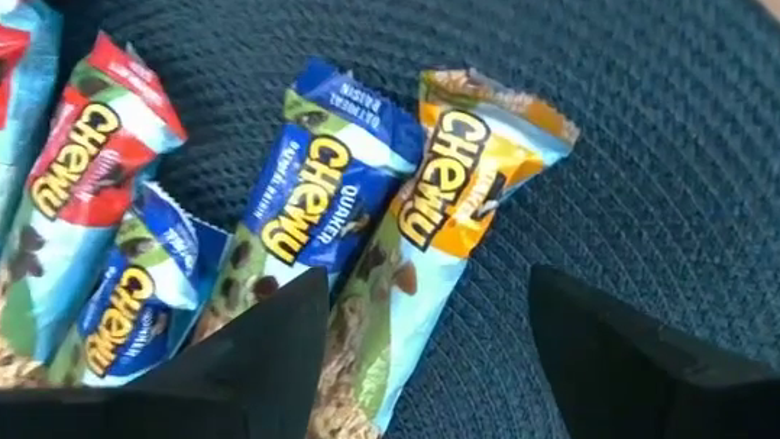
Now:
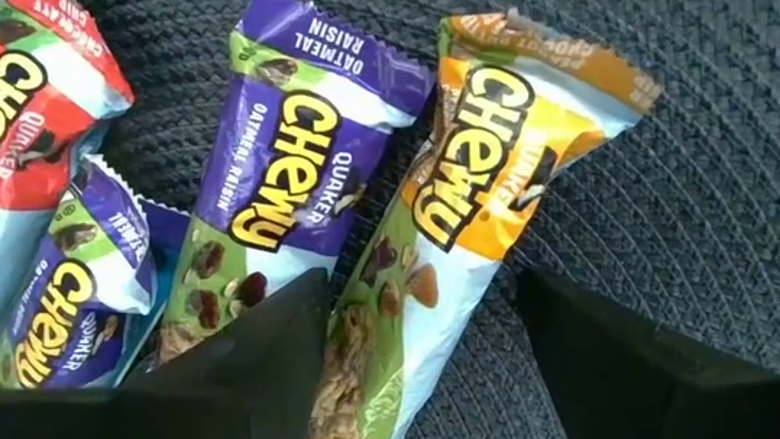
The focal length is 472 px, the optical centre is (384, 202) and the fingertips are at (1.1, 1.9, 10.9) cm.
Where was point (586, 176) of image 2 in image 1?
[547, 194]
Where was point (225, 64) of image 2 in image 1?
[256, 109]
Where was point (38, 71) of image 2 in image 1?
[114, 117]
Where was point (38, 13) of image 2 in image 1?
[113, 72]
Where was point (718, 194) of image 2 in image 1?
[651, 209]
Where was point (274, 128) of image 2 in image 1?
[301, 162]
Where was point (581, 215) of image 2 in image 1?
[543, 226]
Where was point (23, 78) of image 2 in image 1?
[102, 123]
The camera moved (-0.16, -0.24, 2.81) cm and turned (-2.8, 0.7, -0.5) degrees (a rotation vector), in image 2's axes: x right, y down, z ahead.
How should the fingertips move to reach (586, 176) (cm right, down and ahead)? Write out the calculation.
Same point in image 1: (547, 194)
Lens distortion: small
Without the rotation = (547, 194) rotated by (2.8, -0.7, 0.5) degrees = (541, 172)
Shift in x = 541 − 586 = -45 px
Pixels from centre = 541 − 384 = 157 px
Depth = (focal length × move right − pixels from centre × move ahead) ÷ shift = (472 × (-0.16) − 157 × 2.81) ÷ (-45) = (-75.52 − 441.17) ÷ (-45) = -516.69 ÷ (-45) = 11.5 cm
Right of the camera = (x − centre x) × depth ÷ focal length = (586 − 384) × 11.5 ÷ 472 = 4.9 cm
Down from the camera = (y − centre y) × depth ÷ focal length = (176 − 202) × 11.5 ÷ 472 = -0.6 cm
Offset = (right, down, depth) − fingertips = (4.9, -0.6, 11.5) − (1.1, 1.9, 10.9) = (3.8, -2.5, 0.6) cm
Would closing now pinch that exact spot? no
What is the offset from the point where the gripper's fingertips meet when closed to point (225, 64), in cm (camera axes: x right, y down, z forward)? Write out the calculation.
Same point in image 1: (256, 109)
Lens distortion: small
Without the rotation = (256, 109) rotated by (2.8, -0.7, 0.5) degrees = (249, 83)
Shift in x = 249 − 225 = 24 px
Pixels from centre = 249 − 384 = -135 px
Depth = (focal length × move right − pixels from centre × move ahead) ÷ shift = (472 × (-0.16) − (-135) × 2.81) ÷ 24 = (-75.52 − (-379.35)) ÷ 24 = 303.83 ÷ 24 = 12.7 cm
Right of the camera = (x − centre x) × depth ÷ focal length = (225 − 384) × 12.7 ÷ 472 = -4.3 cm
Down from the camera = (y − centre y) × depth ÷ focal length = (64 − 202) × 12.7 ÷ 472 = -3.7 cm
Offset = (right, down, depth) − fingertips = (-4.3, -3.7, 12.7) − (1.1, 1.9, 10.9) = (-5.4, -5.6, 1.8) cm
Would closing now pinch that exact spot? no
